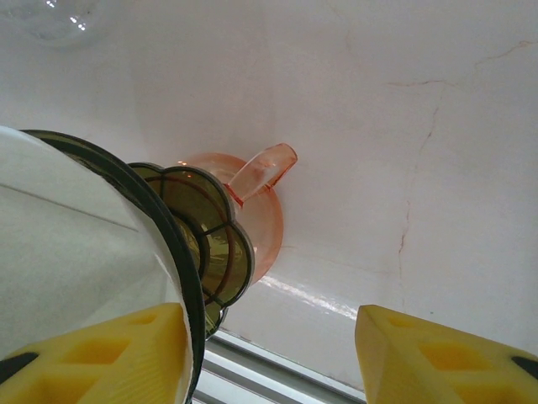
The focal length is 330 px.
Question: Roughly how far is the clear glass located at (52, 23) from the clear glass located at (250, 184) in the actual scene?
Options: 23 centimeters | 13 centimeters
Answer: 23 centimeters

